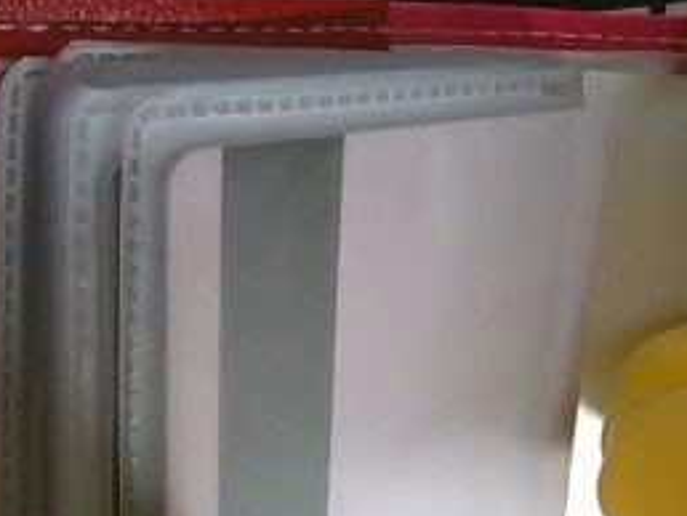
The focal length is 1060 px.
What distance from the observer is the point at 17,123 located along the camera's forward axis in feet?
0.250

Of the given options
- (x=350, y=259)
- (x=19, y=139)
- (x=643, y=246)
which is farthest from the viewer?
(x=643, y=246)

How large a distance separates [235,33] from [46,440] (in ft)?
0.126

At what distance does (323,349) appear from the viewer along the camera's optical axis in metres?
0.097

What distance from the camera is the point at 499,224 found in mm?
109

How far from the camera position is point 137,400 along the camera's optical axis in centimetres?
8.7

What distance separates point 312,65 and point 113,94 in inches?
0.89

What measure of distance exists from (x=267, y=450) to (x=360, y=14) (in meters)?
0.042

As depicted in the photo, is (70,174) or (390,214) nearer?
(70,174)

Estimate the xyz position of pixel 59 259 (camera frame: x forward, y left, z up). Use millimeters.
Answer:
(79, 22, 0)

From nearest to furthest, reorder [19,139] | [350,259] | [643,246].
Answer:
[19,139]
[350,259]
[643,246]

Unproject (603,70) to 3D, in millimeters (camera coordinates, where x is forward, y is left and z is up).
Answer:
(118, -27, 20)

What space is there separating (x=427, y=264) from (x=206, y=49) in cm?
3.0

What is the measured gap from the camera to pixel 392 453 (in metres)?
0.107

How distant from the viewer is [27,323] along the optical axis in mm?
80

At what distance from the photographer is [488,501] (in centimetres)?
11.9

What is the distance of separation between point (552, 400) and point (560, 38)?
39mm

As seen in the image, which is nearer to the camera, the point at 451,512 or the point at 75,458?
the point at 75,458

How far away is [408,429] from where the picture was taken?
107 millimetres

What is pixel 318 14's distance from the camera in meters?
0.097

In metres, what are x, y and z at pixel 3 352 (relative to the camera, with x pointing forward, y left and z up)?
(0.080, 0.027, -0.007)

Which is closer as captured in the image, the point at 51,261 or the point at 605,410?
the point at 51,261
